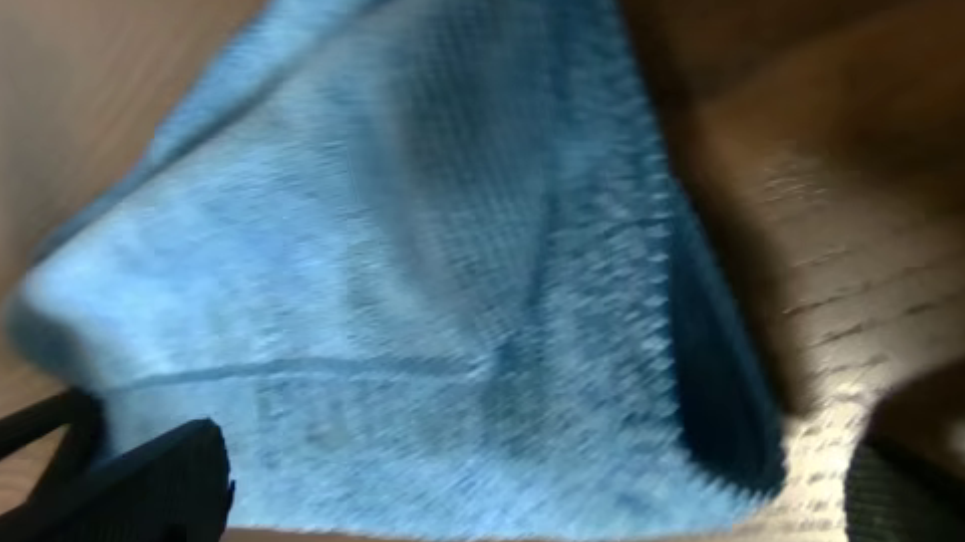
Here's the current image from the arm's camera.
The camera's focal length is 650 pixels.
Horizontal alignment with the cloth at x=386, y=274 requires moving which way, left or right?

left

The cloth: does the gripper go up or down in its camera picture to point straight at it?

up

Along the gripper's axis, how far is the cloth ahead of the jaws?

39 mm

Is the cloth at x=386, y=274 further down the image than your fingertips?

no

